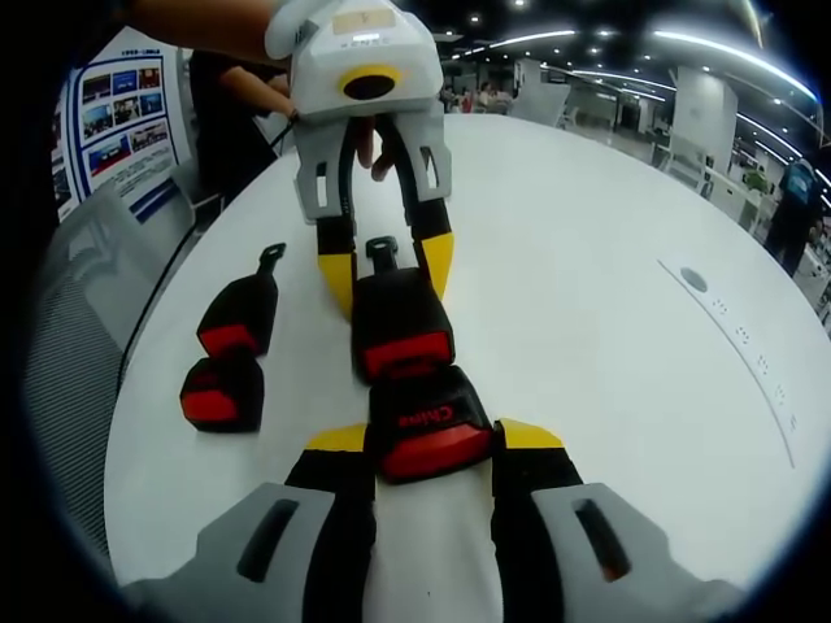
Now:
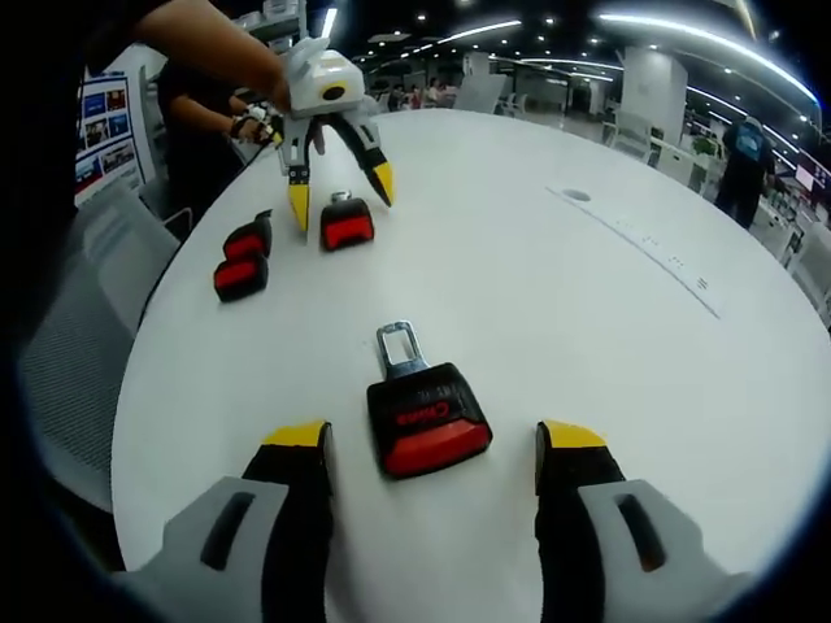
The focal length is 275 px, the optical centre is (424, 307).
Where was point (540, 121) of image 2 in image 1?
[590, 135]
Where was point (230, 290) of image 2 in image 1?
[196, 420]
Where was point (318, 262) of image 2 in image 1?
[333, 392]
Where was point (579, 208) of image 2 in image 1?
[697, 298]
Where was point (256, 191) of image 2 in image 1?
[274, 200]
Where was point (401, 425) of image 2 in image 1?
on the gripper
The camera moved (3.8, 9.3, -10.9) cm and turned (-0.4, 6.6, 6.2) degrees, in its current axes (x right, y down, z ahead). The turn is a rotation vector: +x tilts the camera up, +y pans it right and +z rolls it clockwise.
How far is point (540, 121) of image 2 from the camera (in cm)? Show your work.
In image 1: (590, 135)
Lens distortion: too large to triangulate
Estimated depth ≈ 395.0 cm
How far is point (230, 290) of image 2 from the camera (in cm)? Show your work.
In image 1: (196, 420)
Lens distortion: too large to triangulate
Estimated depth ≈ 20.0 cm
